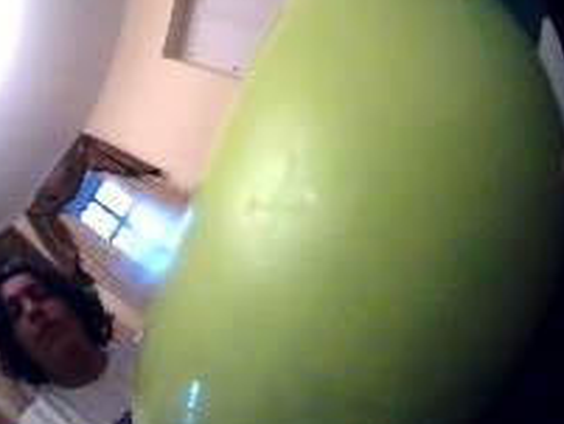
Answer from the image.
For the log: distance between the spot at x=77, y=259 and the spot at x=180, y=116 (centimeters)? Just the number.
219.2
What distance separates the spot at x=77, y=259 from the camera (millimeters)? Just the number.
1794
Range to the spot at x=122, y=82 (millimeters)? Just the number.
2048
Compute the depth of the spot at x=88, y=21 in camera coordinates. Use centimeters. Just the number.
122.2
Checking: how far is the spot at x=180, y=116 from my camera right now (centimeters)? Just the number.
222.5
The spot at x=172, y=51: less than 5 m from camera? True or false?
true
